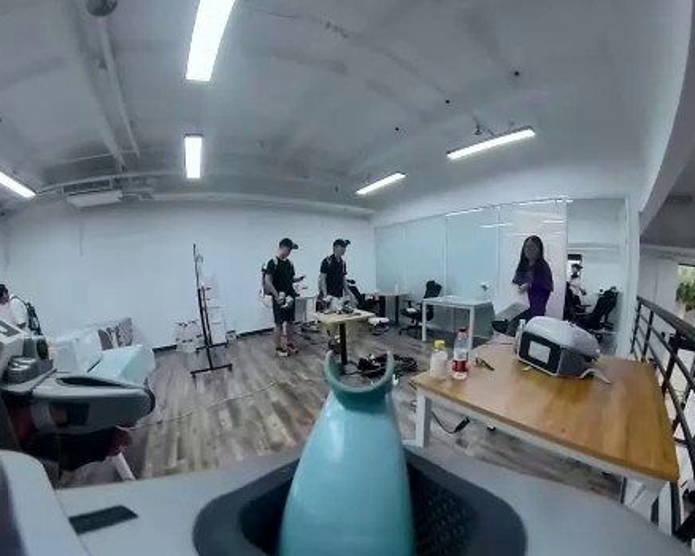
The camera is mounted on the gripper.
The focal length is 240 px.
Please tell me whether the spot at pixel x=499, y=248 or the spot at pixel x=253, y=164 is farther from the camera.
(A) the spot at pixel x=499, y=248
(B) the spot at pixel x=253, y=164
B
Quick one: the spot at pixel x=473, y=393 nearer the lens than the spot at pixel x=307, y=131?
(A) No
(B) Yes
B
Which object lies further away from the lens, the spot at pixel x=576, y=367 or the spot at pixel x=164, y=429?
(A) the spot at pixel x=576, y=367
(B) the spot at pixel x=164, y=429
B
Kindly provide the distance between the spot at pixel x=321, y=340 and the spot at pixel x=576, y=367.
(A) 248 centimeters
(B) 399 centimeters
B
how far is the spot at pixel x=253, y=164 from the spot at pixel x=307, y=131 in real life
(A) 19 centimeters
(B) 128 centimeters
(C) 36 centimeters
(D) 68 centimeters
B
